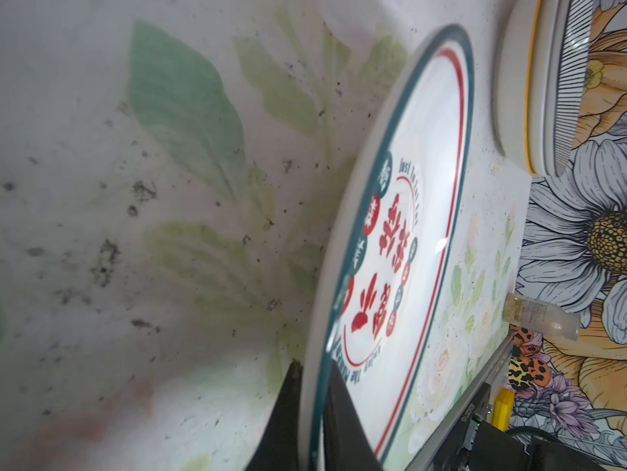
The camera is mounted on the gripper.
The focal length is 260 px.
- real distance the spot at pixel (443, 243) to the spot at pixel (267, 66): 7 inches.
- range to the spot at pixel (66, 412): 3 inches.
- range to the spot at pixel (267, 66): 4 inches.
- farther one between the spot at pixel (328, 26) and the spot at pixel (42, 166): The spot at pixel (328, 26).
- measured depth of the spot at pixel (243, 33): 4 inches.
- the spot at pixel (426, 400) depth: 11 inches.
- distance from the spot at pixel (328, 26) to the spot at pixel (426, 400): 12 inches.
